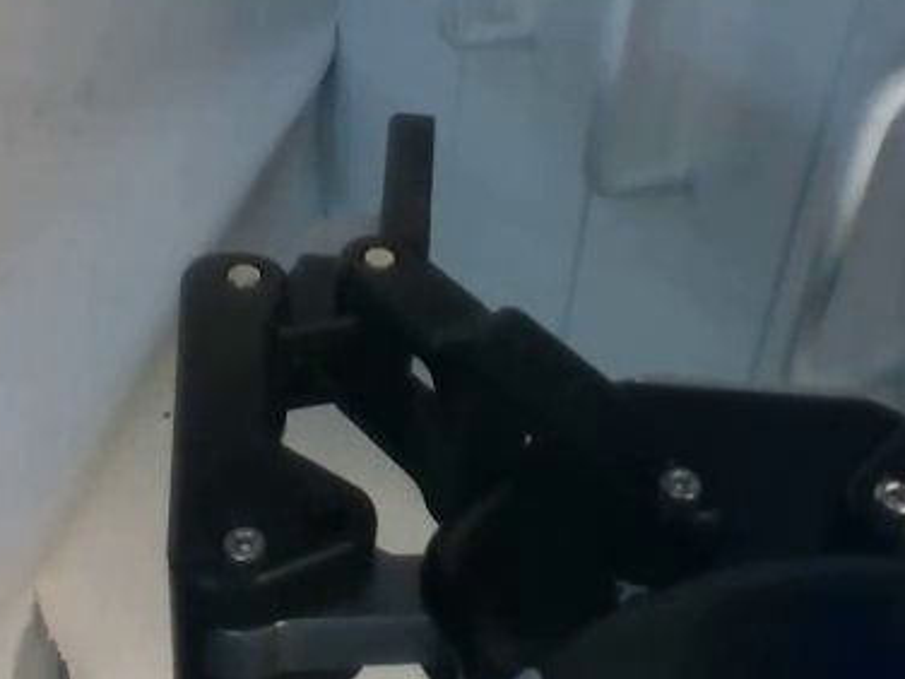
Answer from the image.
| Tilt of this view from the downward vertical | 45 deg |
